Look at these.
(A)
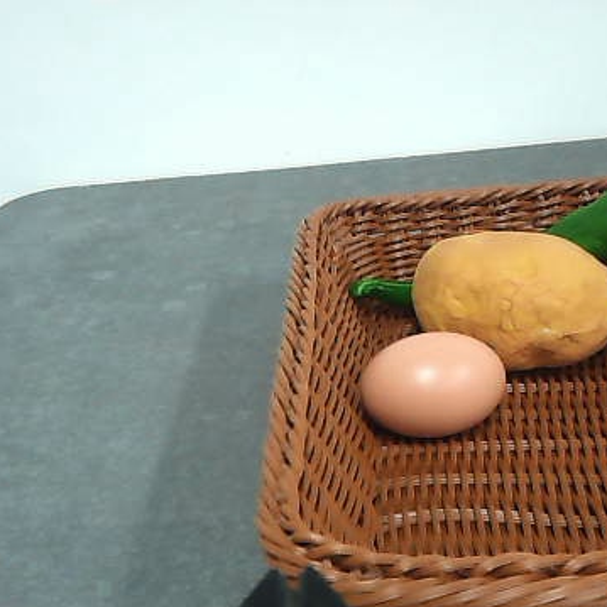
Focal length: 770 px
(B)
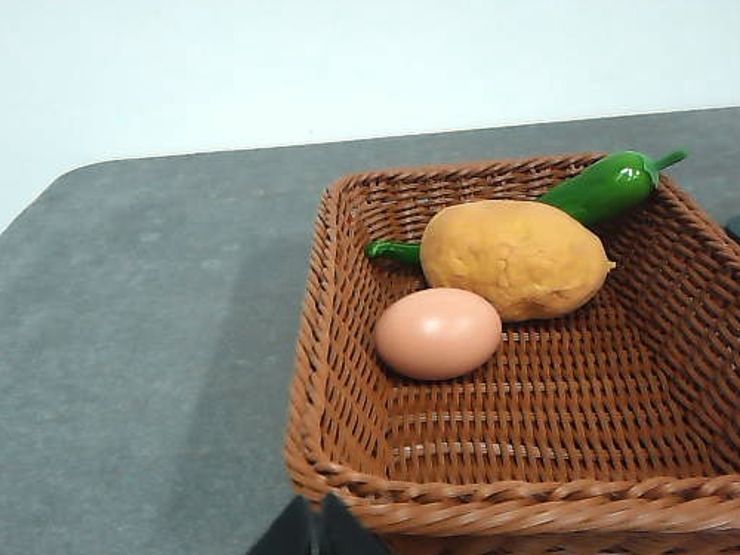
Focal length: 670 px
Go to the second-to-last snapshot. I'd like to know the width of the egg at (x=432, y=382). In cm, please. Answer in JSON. {"result_cm": 6.0}
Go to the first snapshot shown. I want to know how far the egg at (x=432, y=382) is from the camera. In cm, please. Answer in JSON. {"result_cm": 30.3}
